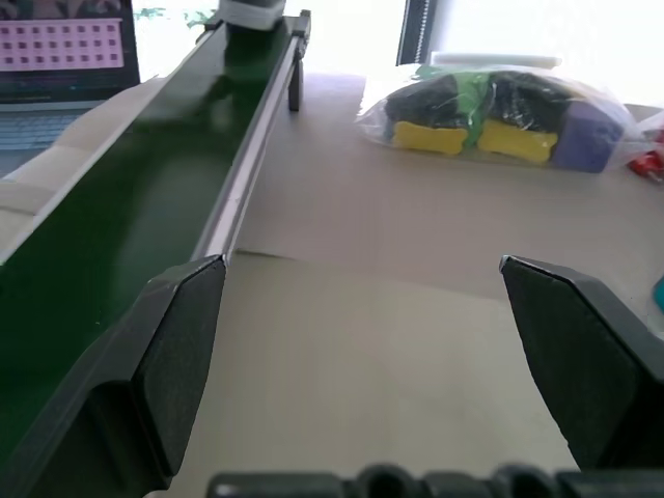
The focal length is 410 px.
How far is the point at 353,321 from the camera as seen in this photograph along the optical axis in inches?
9.48

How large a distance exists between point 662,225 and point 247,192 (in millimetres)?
344

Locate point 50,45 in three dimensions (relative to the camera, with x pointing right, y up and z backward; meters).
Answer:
(-0.412, 0.302, -0.592)

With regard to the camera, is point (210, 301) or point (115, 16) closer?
point (210, 301)

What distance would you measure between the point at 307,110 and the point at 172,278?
414mm

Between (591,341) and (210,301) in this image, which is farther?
(210,301)

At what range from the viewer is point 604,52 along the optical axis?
2.082ft

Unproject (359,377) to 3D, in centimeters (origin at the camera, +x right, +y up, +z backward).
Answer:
(1.4, -6.6, -21.2)

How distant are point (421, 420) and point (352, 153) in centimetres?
26.8

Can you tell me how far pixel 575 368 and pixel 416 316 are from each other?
0.567 feet

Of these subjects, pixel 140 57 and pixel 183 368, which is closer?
pixel 183 368

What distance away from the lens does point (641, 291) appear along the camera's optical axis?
0.271m

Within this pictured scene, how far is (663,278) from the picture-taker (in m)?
0.267

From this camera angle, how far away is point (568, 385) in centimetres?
7.6

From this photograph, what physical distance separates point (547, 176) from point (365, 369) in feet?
0.934

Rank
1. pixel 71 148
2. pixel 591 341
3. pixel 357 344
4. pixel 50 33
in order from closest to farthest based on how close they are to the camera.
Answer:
pixel 591 341
pixel 357 344
pixel 71 148
pixel 50 33

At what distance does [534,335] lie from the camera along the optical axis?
8.9 cm

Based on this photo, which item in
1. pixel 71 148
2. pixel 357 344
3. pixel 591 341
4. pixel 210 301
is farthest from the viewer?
pixel 71 148

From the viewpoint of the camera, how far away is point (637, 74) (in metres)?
0.639

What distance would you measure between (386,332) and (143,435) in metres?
0.184

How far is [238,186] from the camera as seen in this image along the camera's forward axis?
0.191m

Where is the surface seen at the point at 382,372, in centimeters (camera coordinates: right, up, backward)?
(2.6, -6.4, -21.4)

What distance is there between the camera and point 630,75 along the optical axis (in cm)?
64.3
